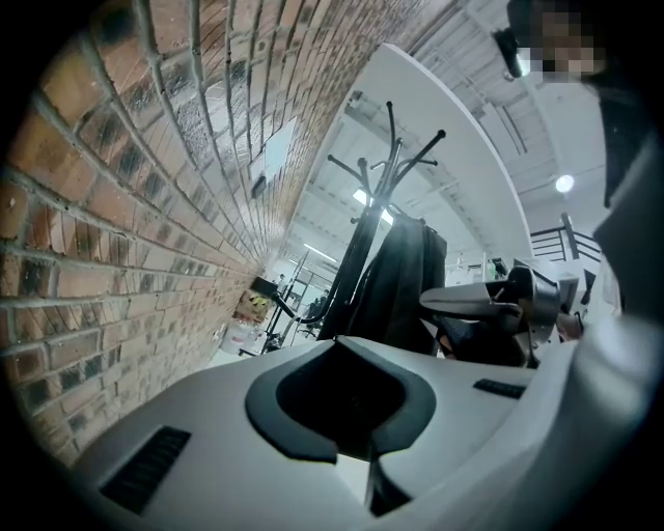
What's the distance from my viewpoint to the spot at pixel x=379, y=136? approximately 137.9 centimetres
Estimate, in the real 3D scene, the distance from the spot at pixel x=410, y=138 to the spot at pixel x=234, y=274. approximately 216.6 centimetres
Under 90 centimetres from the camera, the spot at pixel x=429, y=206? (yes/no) no
